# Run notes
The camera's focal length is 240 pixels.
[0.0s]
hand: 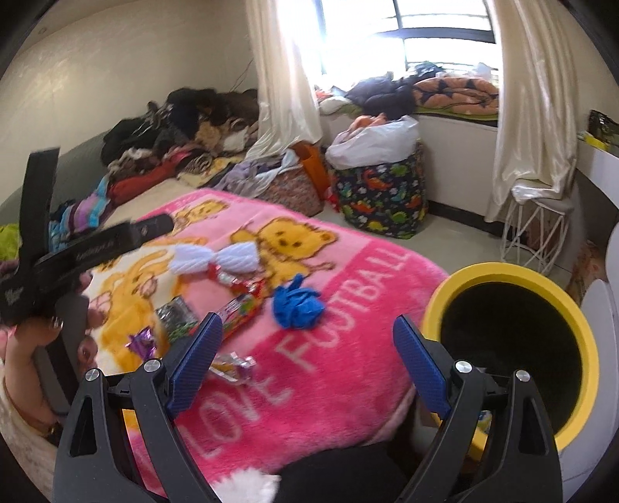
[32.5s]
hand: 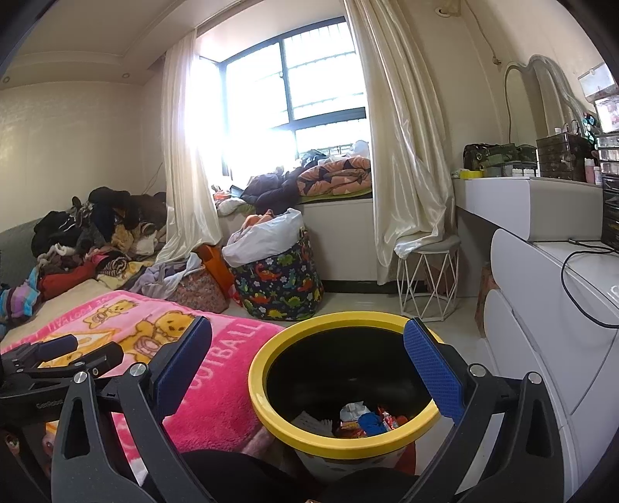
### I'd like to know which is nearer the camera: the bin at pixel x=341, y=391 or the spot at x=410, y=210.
The bin at pixel x=341, y=391 is the nearer one.

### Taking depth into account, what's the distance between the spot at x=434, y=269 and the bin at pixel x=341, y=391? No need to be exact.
96 centimetres

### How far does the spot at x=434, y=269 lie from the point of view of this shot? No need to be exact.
113 centimetres from the camera.

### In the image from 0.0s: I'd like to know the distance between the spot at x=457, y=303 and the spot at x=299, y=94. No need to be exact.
Close to 177 centimetres.

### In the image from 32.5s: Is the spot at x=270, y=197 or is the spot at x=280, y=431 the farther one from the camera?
The farther one is the spot at x=270, y=197.

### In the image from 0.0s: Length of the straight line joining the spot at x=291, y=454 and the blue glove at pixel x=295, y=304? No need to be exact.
16 centimetres or so.

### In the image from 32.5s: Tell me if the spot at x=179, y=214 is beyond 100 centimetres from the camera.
Yes.

